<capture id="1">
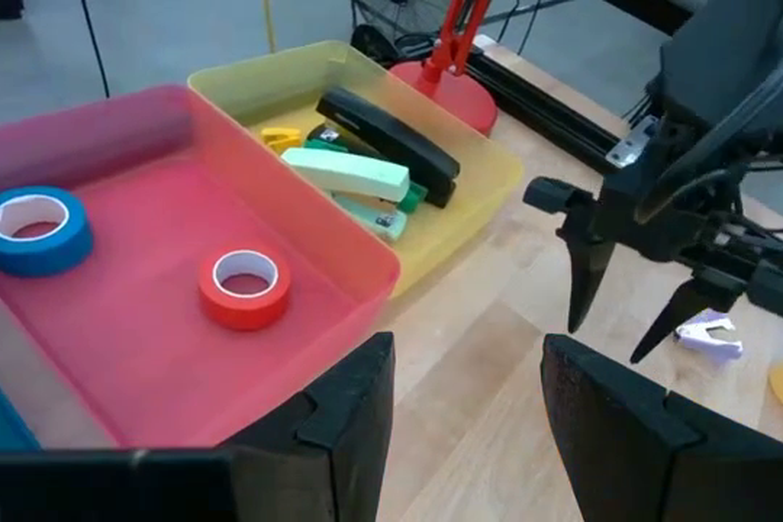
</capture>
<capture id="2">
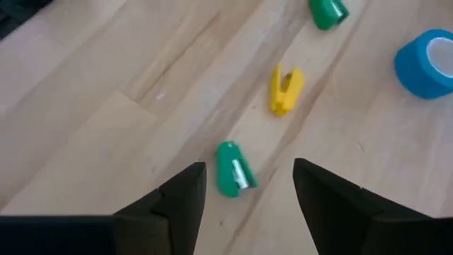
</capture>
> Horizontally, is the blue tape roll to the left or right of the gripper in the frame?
Right
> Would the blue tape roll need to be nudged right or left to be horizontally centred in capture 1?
Right
